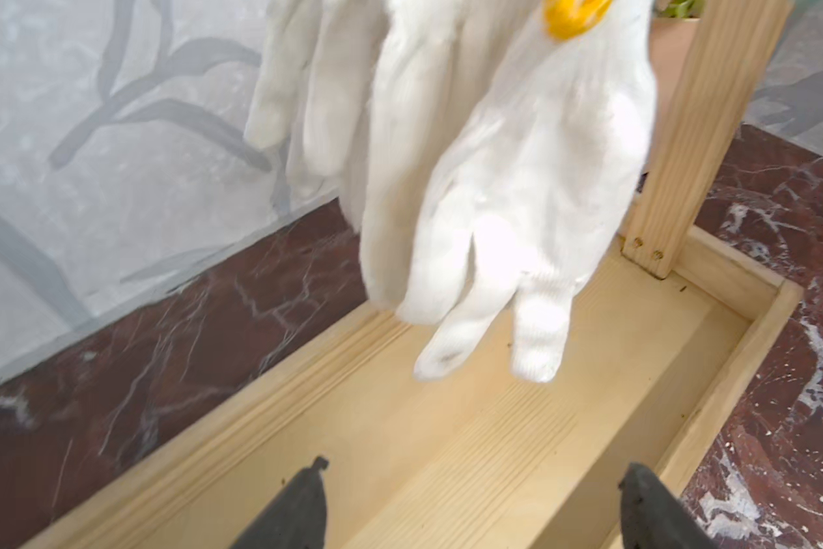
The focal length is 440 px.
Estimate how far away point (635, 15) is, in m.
0.130
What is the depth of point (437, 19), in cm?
15.7
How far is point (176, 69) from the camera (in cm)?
37.1
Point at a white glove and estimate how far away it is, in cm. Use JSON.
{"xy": [536, 172], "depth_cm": 15.6}
